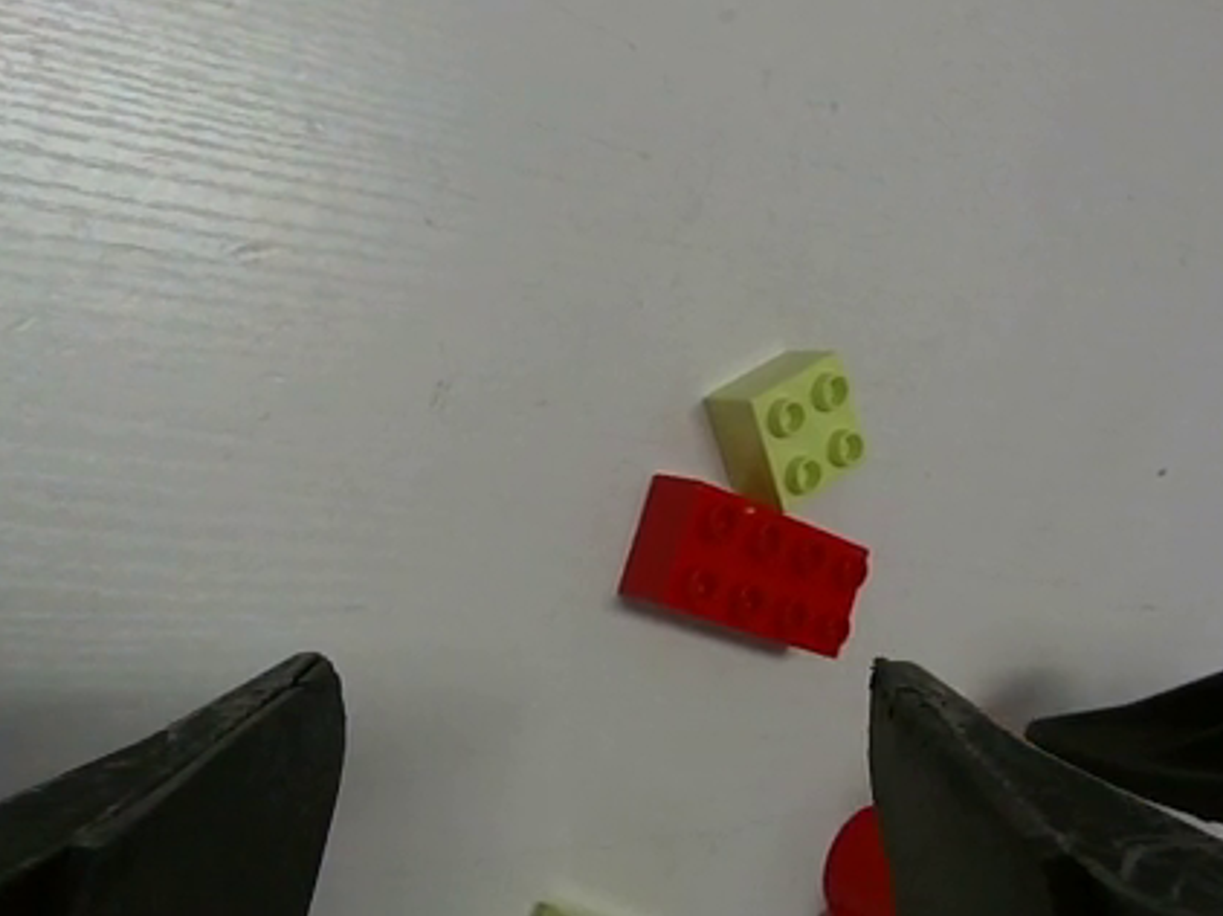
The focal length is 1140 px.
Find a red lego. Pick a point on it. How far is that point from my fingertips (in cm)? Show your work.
Where the fingertips would meet: at (600, 684), depth ≈ 14.9 cm
Red lego: at (717, 558), depth ≈ 27.9 cm
Forward = object depth - fingertip depth = 27.9 - 14.9 = 13.0 cm
Right of the fingertips ≈ 2.4 cm
Down from the fingertips ≈ -1.6 cm
Total distance = √(forward² + right² + down²) = √(13.0² + 2.4² + (-1.6)²) = 13.3 cm
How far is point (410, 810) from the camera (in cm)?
26.2
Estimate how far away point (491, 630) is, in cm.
26.7
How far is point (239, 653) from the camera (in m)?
0.234
